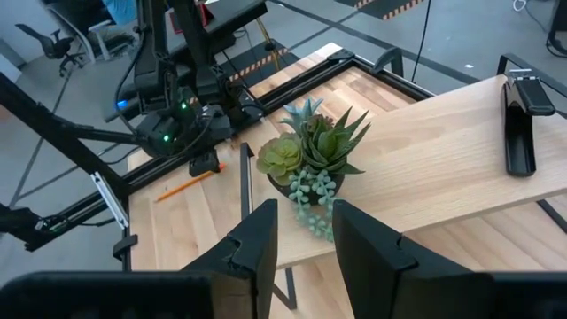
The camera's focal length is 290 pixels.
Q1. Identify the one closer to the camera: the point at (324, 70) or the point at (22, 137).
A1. The point at (324, 70)

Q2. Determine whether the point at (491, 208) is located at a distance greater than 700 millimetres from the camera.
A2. No

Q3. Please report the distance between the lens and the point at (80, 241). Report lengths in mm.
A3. 1992 millimetres

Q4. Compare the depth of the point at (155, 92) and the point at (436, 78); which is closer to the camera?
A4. The point at (155, 92)

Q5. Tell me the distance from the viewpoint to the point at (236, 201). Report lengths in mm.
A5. 637 millimetres

